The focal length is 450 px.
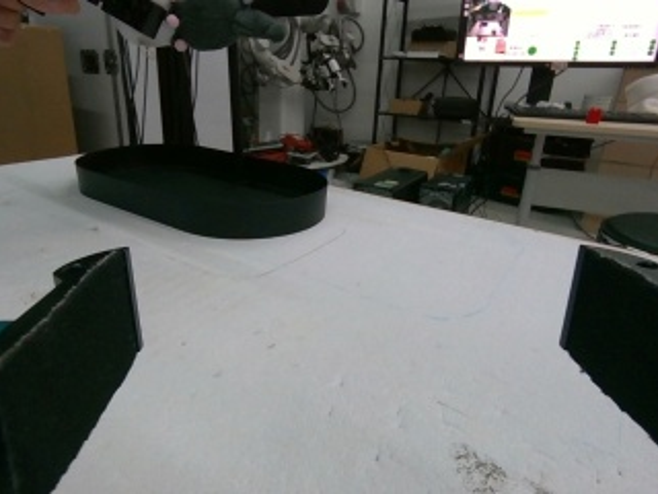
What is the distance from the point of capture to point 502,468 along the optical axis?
0.542ft

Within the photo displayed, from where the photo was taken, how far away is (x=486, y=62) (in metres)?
1.60

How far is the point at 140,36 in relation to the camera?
0.32 metres

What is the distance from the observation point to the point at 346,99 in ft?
10.96

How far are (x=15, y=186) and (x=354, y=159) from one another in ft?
9.05

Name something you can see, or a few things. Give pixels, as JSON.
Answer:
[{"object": "black tray", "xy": [206, 190]}]

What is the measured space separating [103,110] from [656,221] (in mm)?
1966

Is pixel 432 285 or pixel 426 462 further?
pixel 432 285

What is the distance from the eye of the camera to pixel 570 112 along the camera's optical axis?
1.39 metres

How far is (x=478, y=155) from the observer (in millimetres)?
2751

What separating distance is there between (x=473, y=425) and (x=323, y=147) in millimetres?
3162

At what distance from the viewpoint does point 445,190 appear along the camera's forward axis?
1741 mm

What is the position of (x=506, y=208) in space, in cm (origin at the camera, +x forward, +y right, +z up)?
(264.7, 102.3, 22.0)

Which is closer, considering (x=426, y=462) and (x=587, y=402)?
(x=426, y=462)

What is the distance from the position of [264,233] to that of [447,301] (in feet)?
0.51

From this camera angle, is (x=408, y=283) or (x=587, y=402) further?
(x=408, y=283)

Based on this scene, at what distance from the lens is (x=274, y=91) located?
302.3 cm

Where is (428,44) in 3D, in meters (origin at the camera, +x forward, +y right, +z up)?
(2.933, 0.642, 1.315)
